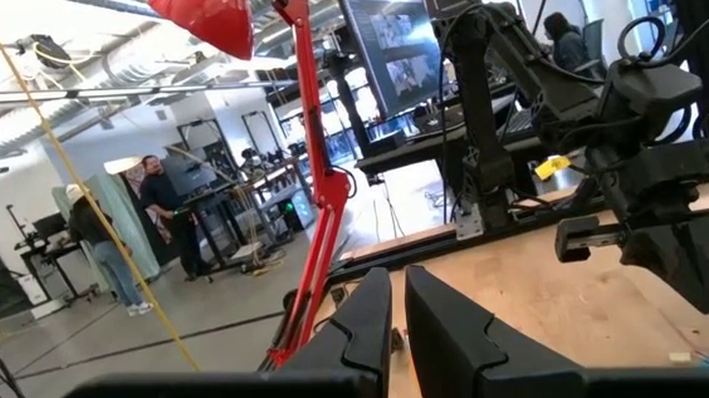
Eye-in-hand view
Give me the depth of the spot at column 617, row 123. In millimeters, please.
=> 398 mm from the camera.
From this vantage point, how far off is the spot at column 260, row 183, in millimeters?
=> That's 4918 mm.
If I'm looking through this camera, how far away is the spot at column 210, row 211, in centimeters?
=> Approximately 465.9 cm.
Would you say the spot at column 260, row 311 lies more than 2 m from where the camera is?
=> Yes.
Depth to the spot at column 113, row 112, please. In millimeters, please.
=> Estimated at 5025 mm.
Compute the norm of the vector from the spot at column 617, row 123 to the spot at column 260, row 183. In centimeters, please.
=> Straight line: 473.0 cm.
